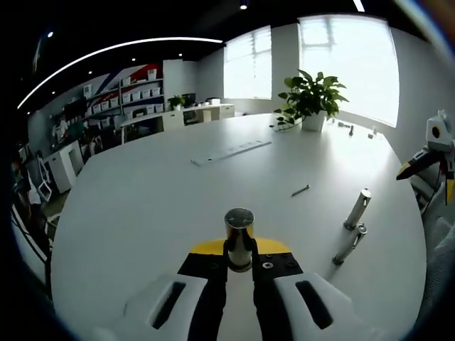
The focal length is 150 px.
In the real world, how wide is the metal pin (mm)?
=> 17
